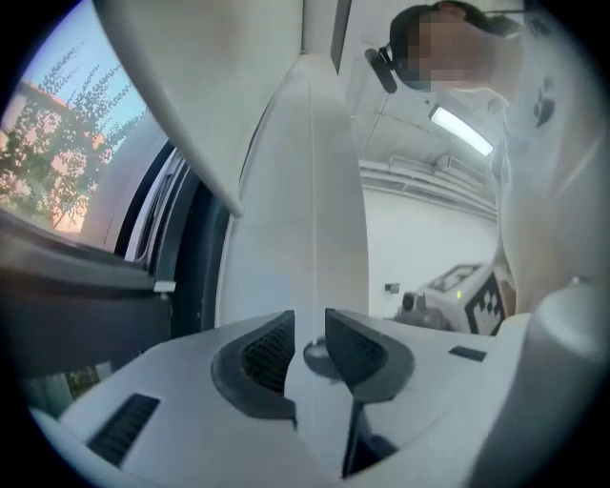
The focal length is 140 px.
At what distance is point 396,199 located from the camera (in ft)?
6.502

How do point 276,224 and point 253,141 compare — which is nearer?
point 276,224

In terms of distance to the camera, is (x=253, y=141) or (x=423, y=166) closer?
(x=253, y=141)

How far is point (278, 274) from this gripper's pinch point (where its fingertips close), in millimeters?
102

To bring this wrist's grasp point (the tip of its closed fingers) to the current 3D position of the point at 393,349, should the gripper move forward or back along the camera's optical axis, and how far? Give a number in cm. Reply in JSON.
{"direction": "back", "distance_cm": 6.4}

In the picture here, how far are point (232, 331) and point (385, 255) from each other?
199.9 cm

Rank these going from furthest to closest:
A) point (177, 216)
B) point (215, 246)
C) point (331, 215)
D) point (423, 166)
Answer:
point (423, 166) → point (331, 215) → point (215, 246) → point (177, 216)

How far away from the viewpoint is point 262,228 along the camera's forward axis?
0.216m

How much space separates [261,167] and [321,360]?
298 mm

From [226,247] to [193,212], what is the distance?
73 millimetres

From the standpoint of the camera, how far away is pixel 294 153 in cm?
25.4

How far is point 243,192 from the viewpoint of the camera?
0.763ft

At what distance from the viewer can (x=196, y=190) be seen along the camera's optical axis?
18.2cm

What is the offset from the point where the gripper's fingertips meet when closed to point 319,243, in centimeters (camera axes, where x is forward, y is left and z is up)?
(10.2, -1.3, 5.2)

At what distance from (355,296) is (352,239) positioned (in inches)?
3.36

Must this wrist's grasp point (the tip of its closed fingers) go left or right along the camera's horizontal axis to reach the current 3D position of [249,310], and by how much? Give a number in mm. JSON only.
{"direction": "left", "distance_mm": 89}

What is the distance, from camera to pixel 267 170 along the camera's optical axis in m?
0.244

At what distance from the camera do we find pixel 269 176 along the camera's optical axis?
0.240 m

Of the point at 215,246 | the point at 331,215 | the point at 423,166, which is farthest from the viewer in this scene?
the point at 423,166

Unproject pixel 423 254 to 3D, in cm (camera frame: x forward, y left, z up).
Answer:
(176.0, -172.8, -16.9)

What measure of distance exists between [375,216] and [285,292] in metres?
2.012

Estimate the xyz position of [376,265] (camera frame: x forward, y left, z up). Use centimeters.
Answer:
(170.5, -90.4, -29.2)

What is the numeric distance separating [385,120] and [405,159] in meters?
0.675

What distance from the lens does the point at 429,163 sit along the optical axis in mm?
1612

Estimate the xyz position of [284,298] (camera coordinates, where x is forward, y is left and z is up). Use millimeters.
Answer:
(193, 30, -79)

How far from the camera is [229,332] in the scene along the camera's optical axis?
0.234ft

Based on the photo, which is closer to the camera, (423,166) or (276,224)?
(276,224)
